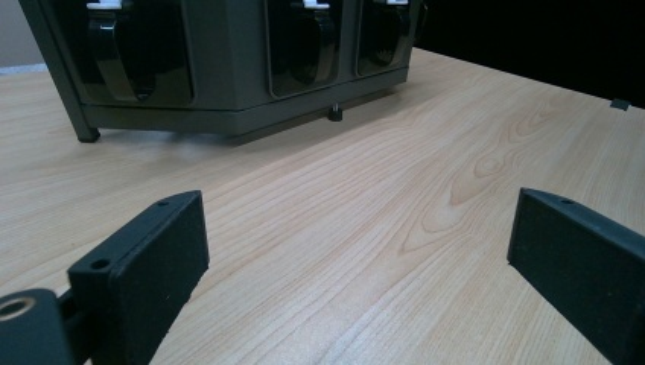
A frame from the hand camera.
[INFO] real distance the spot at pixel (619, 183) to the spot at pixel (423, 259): 10.0 in
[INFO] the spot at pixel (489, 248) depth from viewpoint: 9.2 in
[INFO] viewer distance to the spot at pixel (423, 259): 8.6 in
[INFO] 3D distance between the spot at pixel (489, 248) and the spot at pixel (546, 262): 6.3 in
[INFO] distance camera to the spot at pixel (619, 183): 12.7 in
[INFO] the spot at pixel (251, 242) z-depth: 8.6 in
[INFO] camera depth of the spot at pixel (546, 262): 3.4 in
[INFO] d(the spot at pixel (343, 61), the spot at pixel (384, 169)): 5.3 in
